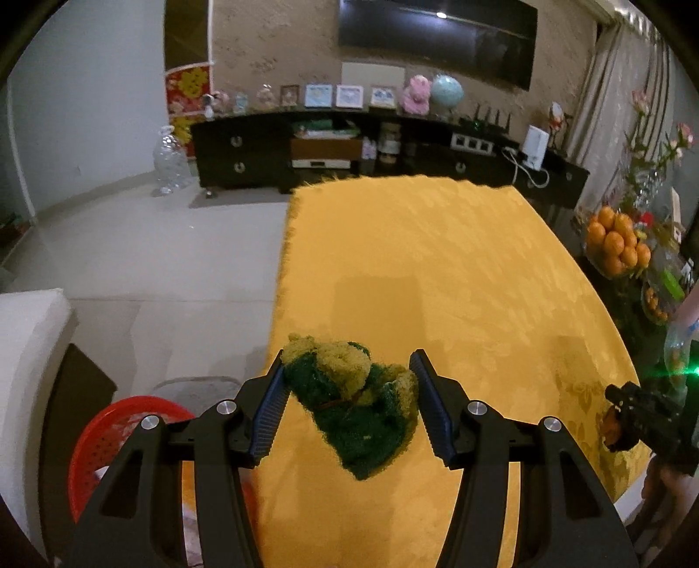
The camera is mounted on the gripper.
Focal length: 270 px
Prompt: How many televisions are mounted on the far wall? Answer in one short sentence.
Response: There is one television on the wall.

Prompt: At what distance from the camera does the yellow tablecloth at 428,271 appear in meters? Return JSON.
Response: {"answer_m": 0.345}

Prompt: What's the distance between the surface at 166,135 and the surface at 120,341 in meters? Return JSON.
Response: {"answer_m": 1.288}

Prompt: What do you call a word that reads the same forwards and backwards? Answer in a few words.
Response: A palindrome

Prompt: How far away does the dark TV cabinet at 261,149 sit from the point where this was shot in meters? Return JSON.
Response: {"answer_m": 1.129}

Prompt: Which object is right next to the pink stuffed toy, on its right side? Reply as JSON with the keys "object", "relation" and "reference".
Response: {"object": "globe", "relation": "next to", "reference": "pink stuffed toy"}

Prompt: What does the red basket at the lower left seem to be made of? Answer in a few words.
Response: Red plastic

